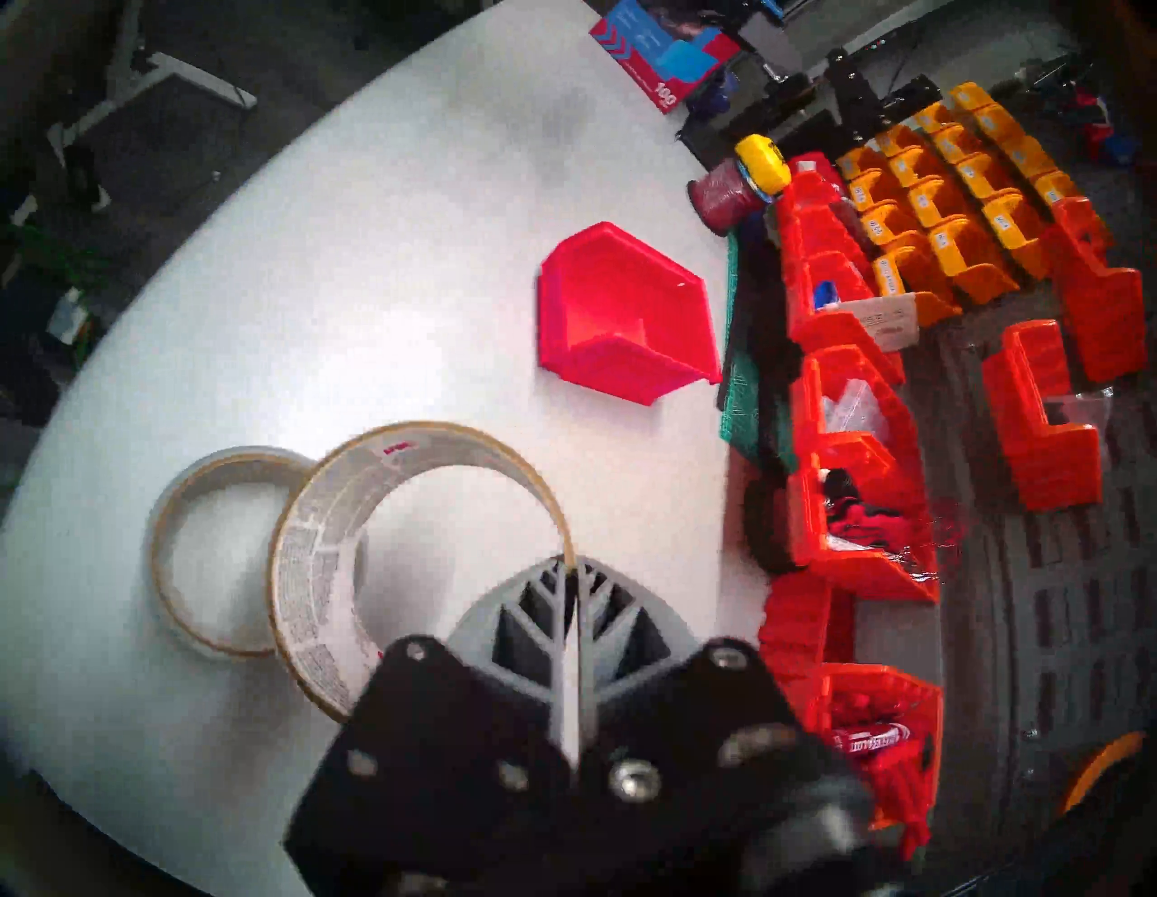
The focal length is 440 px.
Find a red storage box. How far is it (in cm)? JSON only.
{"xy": [624, 316], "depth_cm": 42.5}
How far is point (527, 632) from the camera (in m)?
0.09
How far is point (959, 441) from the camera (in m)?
0.42
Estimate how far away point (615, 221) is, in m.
0.47
